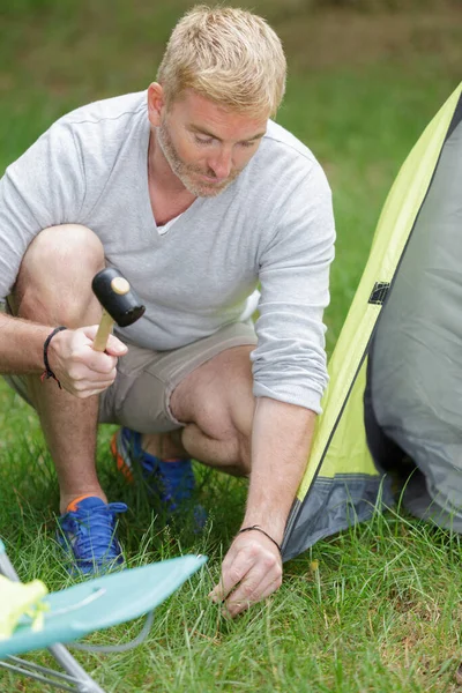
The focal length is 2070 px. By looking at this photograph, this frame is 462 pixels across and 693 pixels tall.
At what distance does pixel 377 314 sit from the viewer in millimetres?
4302

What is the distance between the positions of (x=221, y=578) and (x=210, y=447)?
34.4 inches

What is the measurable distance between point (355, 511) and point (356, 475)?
0.84 feet

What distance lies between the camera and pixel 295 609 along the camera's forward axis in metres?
3.92

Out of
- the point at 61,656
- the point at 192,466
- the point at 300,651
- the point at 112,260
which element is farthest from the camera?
the point at 192,466

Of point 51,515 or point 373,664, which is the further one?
point 51,515

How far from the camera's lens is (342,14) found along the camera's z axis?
1466cm

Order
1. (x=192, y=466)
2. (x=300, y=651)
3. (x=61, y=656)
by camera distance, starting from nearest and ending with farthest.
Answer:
(x=61, y=656) → (x=300, y=651) → (x=192, y=466)

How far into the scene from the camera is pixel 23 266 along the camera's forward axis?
13.9ft

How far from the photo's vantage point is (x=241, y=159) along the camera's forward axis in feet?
13.4

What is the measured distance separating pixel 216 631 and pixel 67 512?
2.41 feet

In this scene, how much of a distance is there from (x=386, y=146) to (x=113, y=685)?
7.06 metres

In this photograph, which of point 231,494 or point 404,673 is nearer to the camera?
point 404,673

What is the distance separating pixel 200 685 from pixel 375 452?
1567 mm

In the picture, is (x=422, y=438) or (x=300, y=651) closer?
(x=300, y=651)

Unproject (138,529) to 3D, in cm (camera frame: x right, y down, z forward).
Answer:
(-21, 42, 474)

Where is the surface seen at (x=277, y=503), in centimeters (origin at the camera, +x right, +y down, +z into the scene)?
(9, 30, 401)

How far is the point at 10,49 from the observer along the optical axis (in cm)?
1347

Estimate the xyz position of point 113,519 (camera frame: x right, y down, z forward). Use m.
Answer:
(-0.26, 0.39, 4.64)

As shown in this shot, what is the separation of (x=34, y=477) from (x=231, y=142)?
128cm

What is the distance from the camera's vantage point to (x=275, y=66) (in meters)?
4.04

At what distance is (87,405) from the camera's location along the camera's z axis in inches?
174

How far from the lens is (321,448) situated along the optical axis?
4.17 meters
